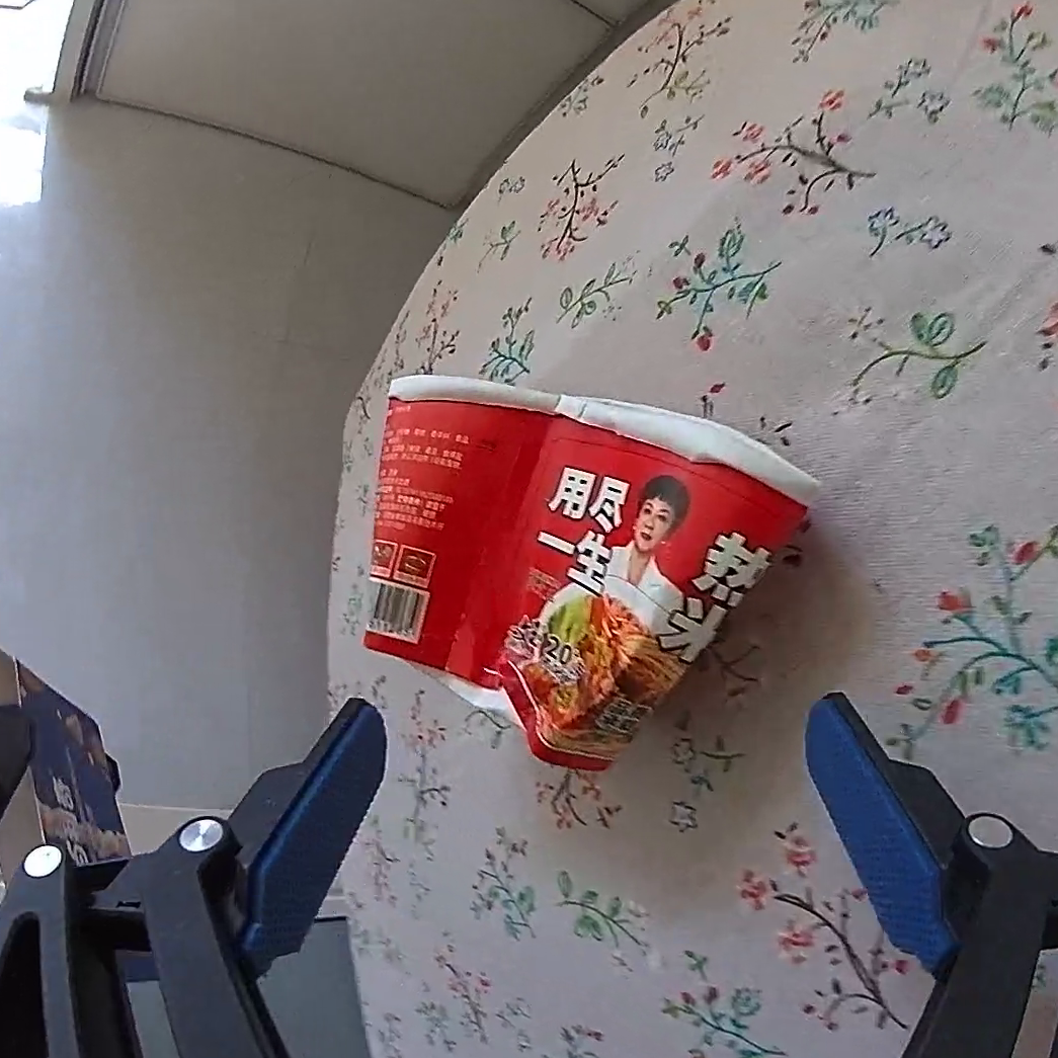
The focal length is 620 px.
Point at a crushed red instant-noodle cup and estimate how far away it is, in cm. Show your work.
Pixel: (579, 574)
Opposite edges: (550, 761), (608, 400)
Size in pixels = sqrt((608 - 550)^2 + (761 - 400)^2) = 366 px
Actual size: about 9.2 cm
Depth = focal length * actual size / size in pixels = 620 * 9.2 / 366 = 15.6 cm
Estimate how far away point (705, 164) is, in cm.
18.5
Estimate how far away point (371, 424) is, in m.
0.403
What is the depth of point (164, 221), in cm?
54.6
